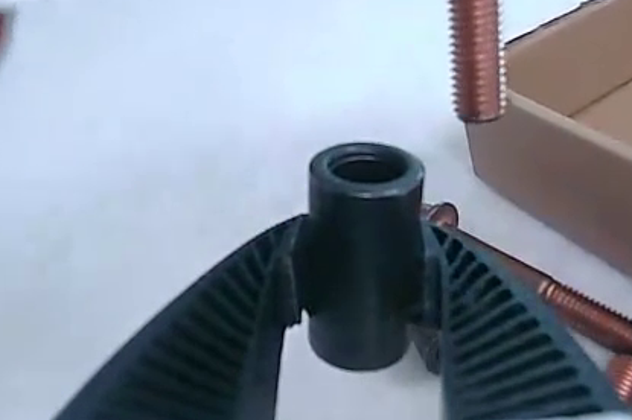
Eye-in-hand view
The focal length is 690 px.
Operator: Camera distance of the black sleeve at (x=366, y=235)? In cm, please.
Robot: Roughly 10.9 centimeters from the viewpoint.
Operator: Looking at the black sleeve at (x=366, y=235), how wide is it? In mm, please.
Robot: Probably around 20 millimeters.
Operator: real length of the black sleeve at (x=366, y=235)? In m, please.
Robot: It's about 0.040 meters long.
